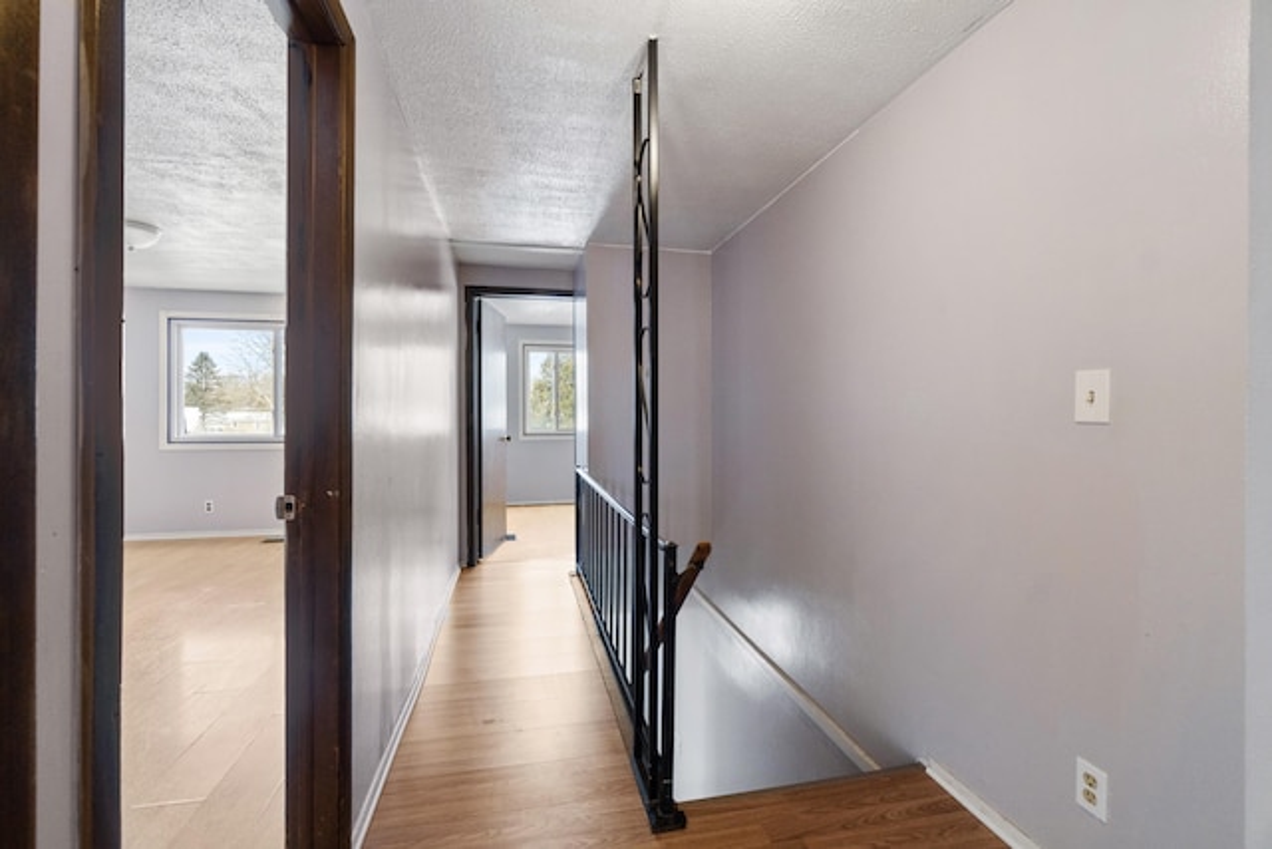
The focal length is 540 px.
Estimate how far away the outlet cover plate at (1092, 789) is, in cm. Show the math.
Edges: (1077, 757), (1106, 822)
Physical size ≈ 16.1 cm
Size in the image = √((1106 − 1077)² + (822 − 757)²) = 71 px
Distance = focal length × physical size / size in the image = 540 × 16.1 / 71 = 122.5 cm
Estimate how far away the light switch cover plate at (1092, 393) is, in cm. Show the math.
Edges: (1092, 369), (1092, 424)
Physical size ≈ 12.7 cm
Size in the image = 424 − 369 = 55 px
Distance = focal length × physical size / size in the image = 540 × 12.7 / 55 = 124.7 cm
